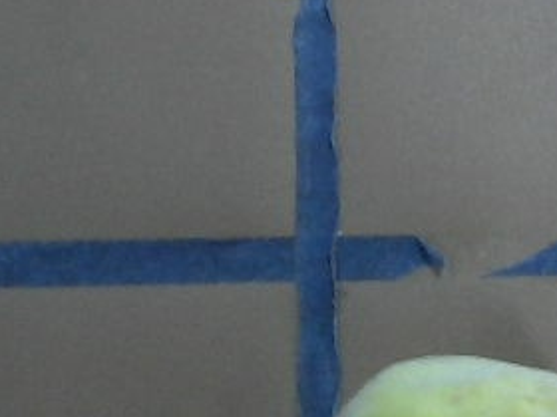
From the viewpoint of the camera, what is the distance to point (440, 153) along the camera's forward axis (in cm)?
21.2

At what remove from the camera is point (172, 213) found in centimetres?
21.4

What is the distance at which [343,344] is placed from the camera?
0.683 feet

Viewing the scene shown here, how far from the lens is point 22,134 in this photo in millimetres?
218

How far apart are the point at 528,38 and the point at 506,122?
22 mm

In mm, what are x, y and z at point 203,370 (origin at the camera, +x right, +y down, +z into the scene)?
(-16, 35, 209)

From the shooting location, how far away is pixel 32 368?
0.21 meters

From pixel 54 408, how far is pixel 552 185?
0.12 m

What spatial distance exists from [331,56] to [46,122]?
0.219 feet

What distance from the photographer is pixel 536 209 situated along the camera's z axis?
0.687ft

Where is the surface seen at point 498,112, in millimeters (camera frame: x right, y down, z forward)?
(52, -23, 213)

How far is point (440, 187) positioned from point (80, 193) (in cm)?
8.2

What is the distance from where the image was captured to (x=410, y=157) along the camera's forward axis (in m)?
0.21

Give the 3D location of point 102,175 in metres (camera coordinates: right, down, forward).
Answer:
(-0.039, -0.008, 0.216)

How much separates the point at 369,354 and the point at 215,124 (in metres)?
0.06

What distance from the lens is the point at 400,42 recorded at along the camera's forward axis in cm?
21.6

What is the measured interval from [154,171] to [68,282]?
30 millimetres

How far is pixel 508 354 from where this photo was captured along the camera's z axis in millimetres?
206
